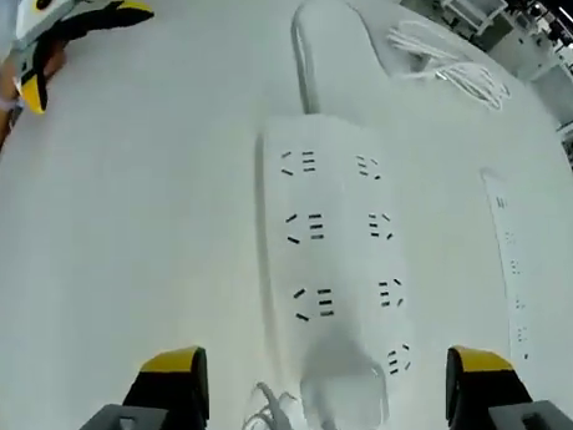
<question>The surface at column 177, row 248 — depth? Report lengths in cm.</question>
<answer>Close to 17.5 cm.</answer>
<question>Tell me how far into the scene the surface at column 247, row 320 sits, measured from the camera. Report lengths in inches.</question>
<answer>6.5 in, roughly.</answer>
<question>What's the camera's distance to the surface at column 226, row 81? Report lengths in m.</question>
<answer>Roughly 0.235 m from the viewpoint.</answer>
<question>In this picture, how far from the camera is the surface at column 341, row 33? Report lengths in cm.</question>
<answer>About 30.6 cm from the camera.</answer>
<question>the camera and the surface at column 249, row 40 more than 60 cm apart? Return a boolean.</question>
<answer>False</answer>
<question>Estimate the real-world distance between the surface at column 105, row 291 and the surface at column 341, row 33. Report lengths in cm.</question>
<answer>It comes to 40.4 cm.</answer>
